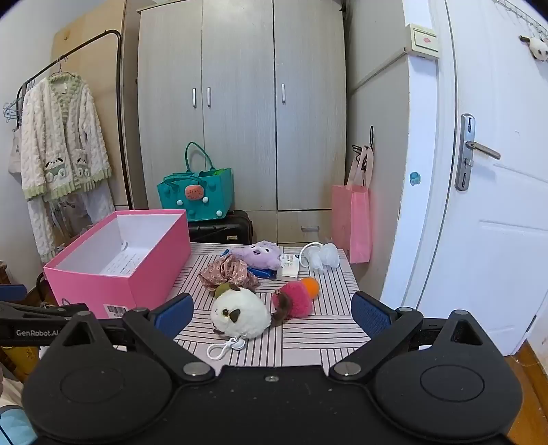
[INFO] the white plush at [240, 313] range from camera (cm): 33.5
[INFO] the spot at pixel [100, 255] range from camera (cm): 49.5
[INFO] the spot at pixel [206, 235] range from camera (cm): 111.3
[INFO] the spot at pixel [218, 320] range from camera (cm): 33.6
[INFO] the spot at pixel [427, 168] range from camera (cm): 57.7
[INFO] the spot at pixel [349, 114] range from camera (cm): 116.5
